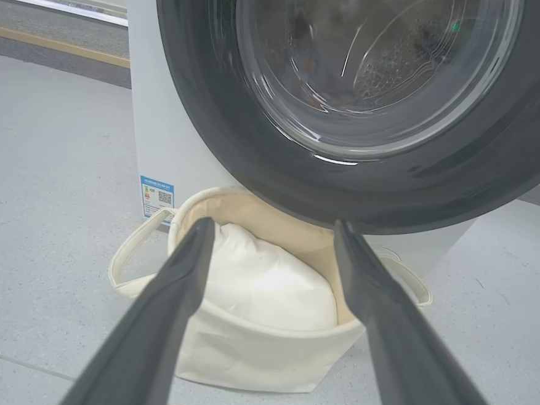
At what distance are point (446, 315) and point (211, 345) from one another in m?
0.54

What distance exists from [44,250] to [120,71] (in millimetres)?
817

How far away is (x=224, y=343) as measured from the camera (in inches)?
14.58

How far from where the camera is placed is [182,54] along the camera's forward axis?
0.38 meters

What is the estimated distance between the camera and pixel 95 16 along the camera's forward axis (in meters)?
1.19

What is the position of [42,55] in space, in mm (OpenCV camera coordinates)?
(-931, -601, 1217)

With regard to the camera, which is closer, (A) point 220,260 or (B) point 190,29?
(B) point 190,29

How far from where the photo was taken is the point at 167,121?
49.4cm

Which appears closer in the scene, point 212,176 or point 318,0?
point 318,0

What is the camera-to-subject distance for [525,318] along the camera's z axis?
68.5 cm

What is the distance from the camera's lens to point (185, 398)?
0.46m

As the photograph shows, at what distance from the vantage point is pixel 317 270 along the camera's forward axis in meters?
0.58

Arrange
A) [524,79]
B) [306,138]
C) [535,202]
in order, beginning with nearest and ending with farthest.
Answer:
1. [524,79]
2. [306,138]
3. [535,202]

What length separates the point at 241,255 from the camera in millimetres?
537

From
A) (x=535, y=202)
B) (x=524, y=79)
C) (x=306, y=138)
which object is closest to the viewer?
(x=524, y=79)

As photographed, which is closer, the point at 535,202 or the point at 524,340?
the point at 524,340

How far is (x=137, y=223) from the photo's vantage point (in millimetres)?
702

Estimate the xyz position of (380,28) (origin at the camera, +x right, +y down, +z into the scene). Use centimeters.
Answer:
(14.6, -23.2, 38.9)

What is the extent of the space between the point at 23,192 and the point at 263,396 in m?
0.69

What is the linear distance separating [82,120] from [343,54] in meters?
0.90

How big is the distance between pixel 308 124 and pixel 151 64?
0.25m

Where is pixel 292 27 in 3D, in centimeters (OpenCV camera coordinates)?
(3.0, -24.3, 41.0)

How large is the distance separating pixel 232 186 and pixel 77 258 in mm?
353
